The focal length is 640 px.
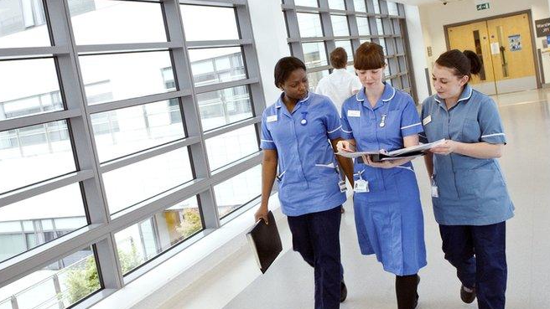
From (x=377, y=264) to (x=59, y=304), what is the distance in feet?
7.49

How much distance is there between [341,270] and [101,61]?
263 centimetres

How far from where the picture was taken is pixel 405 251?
320 centimetres

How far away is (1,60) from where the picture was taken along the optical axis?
4113mm

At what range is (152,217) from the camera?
17.2ft

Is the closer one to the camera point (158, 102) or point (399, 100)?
point (399, 100)

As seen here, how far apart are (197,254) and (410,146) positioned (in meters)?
2.58

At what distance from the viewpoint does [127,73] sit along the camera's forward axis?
17.6 feet

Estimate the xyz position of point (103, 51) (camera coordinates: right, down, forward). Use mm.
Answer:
(-1283, -771, 4780)

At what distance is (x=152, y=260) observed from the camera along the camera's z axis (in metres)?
5.22

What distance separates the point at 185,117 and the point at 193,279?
5.27ft

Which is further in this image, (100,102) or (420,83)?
(420,83)

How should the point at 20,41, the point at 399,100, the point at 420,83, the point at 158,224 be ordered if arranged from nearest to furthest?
the point at 399,100 < the point at 20,41 < the point at 158,224 < the point at 420,83

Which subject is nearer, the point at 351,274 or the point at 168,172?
the point at 351,274

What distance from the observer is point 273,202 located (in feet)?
23.3

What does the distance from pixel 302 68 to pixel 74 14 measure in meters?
2.22

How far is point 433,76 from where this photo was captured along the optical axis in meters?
3.16

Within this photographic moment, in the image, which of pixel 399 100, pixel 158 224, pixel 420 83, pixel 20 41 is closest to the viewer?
pixel 399 100

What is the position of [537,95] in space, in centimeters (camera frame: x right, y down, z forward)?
(660, -148, 1647)

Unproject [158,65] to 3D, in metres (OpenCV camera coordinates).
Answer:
(-1.05, -0.80, 5.75)

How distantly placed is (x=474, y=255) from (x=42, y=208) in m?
2.74

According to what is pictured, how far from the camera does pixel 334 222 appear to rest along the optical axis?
3.53 meters

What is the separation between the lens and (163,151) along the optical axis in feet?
17.5
